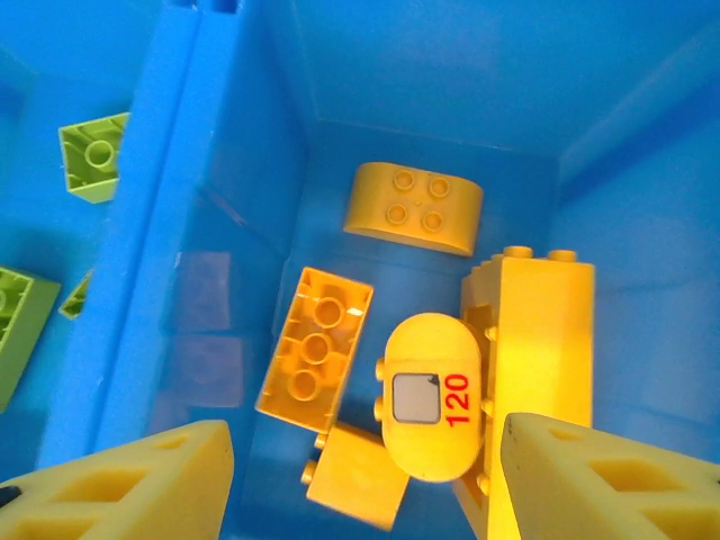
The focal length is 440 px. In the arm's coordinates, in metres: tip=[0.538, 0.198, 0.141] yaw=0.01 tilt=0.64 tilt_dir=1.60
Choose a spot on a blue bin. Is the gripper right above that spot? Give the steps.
Blue bin: at (578, 109)
Spot straight below the gripper: (369, 394)
Error right in the image ≈ 0.085 m
Error up in the image ≈ 0.110 m
Image right, in the arm's axes = (cos(yaw), sin(yaw)) = (cos(0.01), sin(0.01)) = (1.000, 0.010)
Image up, in the arm's axes = (-sin(yaw), cos(yaw)) = (-0.010, 1.000)
Move = error right × image right + error up × image up = 0.085 × (1.000, 0.010) + 0.110 × (-0.010, 1.000) = (0.084, 0.111) m
Goal = tip + move = (0.538, 0.198) + (0.084, 0.111) = (0.622, 0.309) m
Length of the move = √(0.084² + 0.111²) = 0.139 m
Lined up (within 0.02 m)? 0.139 ≥ 0.02, so no
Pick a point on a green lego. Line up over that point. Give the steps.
Green lego: at (88, 143)
Spot straight below the gripper: (369, 394)
Error right in the image ≈ -0.130 m
Error up in the image ≈ 0.117 m
Image right, in the arm's axes = (cos(yaw), sin(yaw)) = (cos(0.01), sin(0.01)) = (1.000, 0.010)
Image up, in the arm's axes = (-sin(yaw), cos(yaw)) = (-0.010, 1.000)
Move = error right × image right + error up × image up = -0.130 × (1.000, 0.010) + 0.117 × (-0.010, 1.000) = (-0.131, 0.116) m
Goal = tip + move = (0.538, 0.198) + (-0.131, 0.116) = (0.407, 0.314) m
Length of the move = √((-0.131)² + 0.116²) = 0.175 m
Lined up to begin with (within 0.02 m)? 0.175 ≥ 0.02, so no
